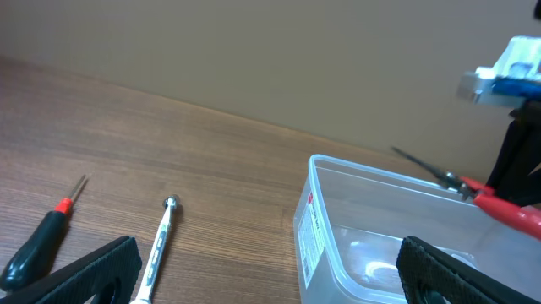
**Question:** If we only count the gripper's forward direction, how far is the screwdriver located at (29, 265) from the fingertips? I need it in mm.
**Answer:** around 83 millimeters

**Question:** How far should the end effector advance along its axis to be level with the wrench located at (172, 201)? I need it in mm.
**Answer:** around 185 millimeters

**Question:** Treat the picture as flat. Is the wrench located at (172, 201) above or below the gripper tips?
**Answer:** above

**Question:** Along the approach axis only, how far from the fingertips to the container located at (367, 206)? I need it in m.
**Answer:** around 0.232 meters

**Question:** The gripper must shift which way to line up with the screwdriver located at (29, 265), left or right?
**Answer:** left

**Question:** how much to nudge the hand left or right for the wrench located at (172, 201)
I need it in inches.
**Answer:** 4.5 inches left

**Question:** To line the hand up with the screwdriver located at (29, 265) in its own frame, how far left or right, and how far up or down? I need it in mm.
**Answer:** 192 millimeters left; 103 millimeters down

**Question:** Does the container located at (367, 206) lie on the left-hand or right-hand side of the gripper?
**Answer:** right

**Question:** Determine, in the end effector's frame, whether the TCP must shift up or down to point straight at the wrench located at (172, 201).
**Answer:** down

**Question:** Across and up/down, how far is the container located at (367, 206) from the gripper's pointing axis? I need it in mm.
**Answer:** 130 millimeters right; 157 millimeters down

